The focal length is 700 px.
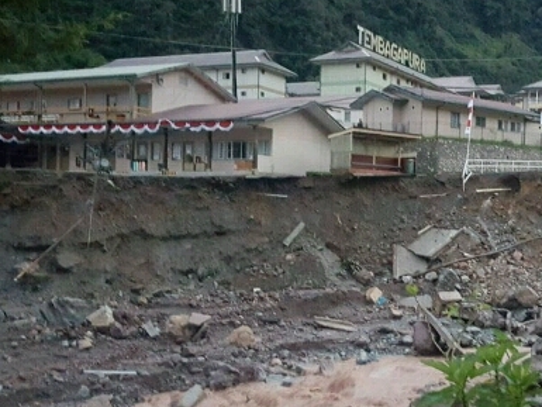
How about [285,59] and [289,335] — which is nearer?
[289,335]

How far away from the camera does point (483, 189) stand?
89.2ft

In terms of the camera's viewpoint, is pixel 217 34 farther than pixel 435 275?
Yes

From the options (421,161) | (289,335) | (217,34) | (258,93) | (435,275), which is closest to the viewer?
(289,335)

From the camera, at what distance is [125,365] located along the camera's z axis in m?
15.5

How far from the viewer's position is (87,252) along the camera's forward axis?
72.4 feet

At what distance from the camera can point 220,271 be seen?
915 inches

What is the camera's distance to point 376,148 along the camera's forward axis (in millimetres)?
30662

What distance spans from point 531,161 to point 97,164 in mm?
19537

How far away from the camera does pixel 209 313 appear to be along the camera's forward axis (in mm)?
19894

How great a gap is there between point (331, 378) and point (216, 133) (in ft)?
54.1

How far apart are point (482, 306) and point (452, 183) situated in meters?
8.38

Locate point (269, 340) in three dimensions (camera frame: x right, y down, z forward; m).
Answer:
(-0.02, 3.44, 17.85)

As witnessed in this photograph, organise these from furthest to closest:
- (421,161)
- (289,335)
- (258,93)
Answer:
(258,93) → (421,161) → (289,335)

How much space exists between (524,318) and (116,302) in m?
11.5

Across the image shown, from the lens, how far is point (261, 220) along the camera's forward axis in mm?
24923

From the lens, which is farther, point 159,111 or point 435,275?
point 159,111

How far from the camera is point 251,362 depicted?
15.7m

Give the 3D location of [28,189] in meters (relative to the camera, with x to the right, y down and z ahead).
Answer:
(-7.44, -0.43, 22.63)

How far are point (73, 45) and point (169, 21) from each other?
162 ft

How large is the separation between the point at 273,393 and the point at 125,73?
20.3 metres

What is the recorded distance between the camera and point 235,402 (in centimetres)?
1332

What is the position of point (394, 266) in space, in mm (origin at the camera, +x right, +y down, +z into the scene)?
(4304, 2198, 24158)
